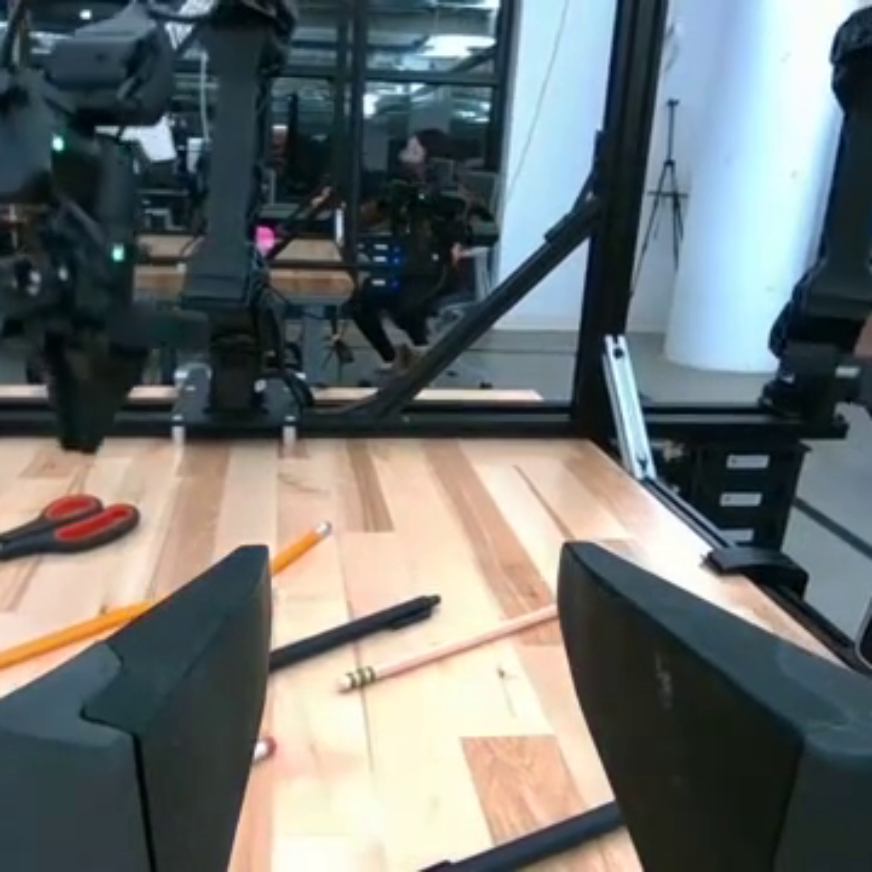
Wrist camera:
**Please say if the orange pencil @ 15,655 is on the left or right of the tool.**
left

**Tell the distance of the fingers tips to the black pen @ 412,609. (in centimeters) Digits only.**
37.2

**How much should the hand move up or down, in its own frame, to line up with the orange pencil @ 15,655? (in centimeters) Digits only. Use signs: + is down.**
19.4

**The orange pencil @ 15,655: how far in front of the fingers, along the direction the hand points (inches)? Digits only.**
10.1

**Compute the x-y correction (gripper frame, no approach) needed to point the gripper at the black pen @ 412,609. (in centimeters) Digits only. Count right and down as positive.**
[2.6, 19.9]

